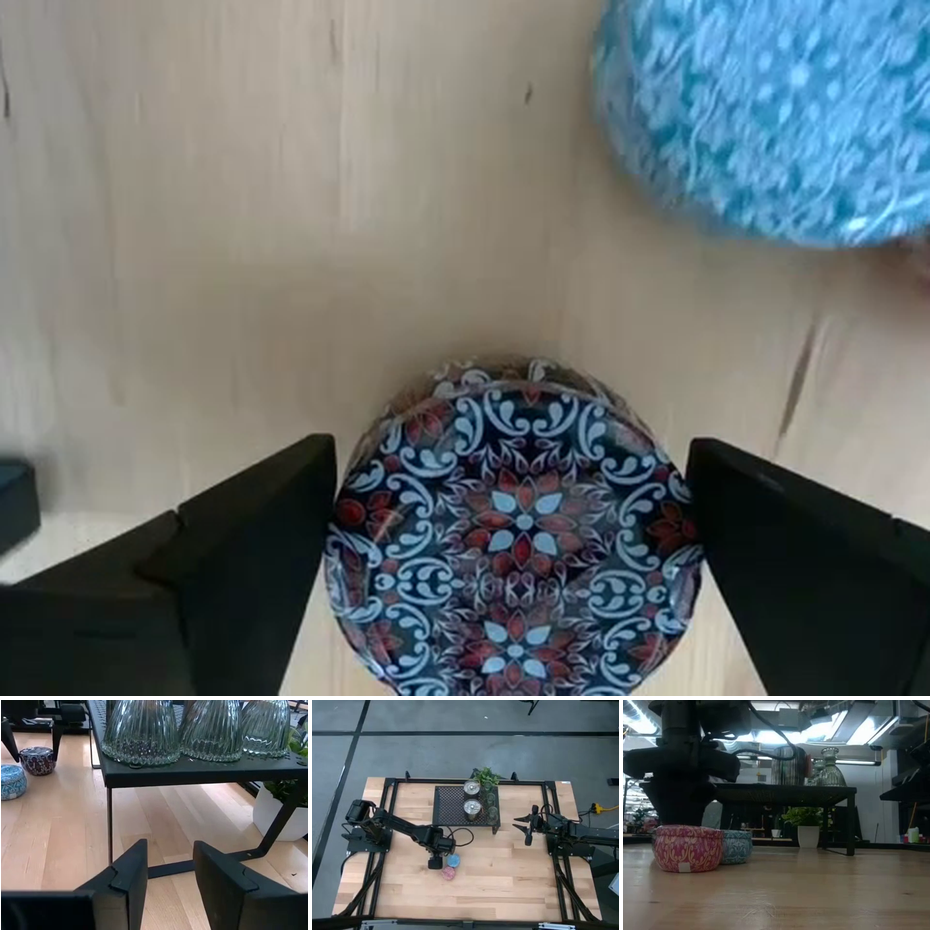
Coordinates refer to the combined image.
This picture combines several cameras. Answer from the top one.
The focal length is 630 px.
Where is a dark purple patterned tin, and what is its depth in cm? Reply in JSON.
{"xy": [516, 522], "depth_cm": 9.7}
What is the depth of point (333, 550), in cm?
9.9
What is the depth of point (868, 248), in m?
0.124
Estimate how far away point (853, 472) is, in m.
0.135
